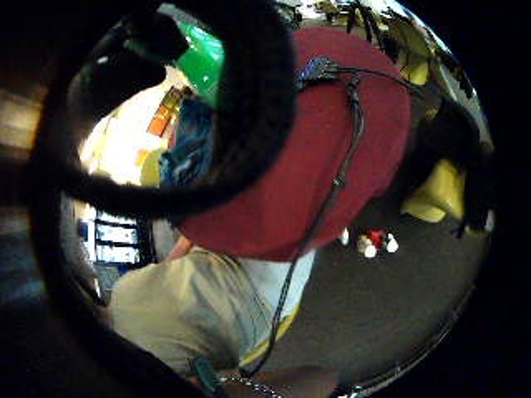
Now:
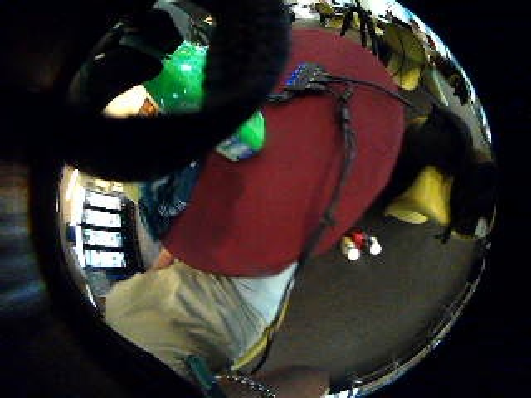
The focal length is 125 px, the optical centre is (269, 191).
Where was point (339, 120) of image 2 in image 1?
[349, 104]
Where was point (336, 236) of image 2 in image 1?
[351, 211]
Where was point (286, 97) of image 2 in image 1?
[300, 86]
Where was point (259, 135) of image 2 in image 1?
hidden
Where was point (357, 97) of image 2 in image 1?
[365, 84]
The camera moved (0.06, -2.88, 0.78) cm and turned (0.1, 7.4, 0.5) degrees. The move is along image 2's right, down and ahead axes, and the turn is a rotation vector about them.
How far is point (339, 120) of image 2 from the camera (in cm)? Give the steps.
Same point in image 1: (349, 104)
Lens distortion: too large to triangulate
Depth ≈ 13.9 cm
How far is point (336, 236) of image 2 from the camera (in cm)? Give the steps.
Same point in image 1: (351, 211)
Lens distortion: too large to triangulate
Depth ≈ 12.5 cm
